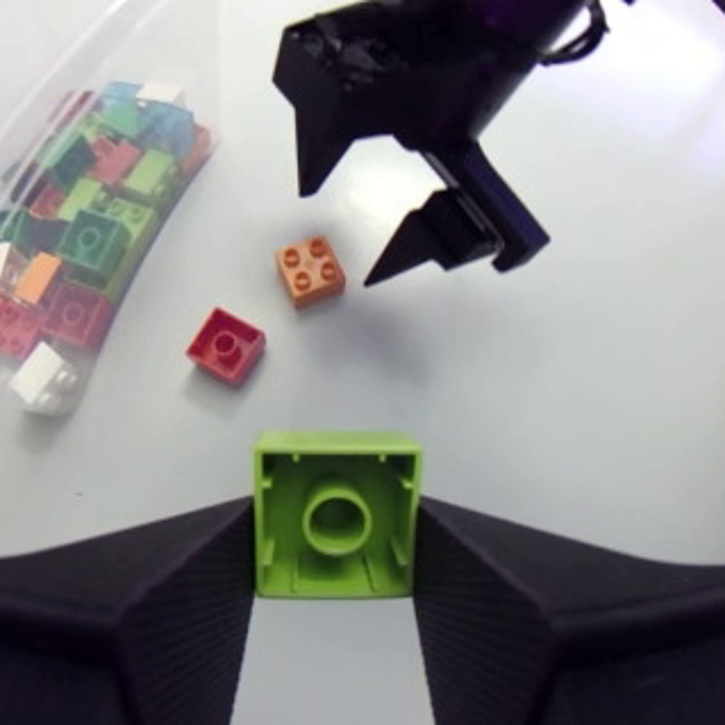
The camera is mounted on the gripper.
Question: Am I right that the orange brick at [305, 262] is wider than 1 centimetre?
Answer: Yes.

Question: So how far is the small red square duplo brick at [226, 348] from the green duplo brick at [337, 478], in cm?
Answer: 20.0 centimetres.

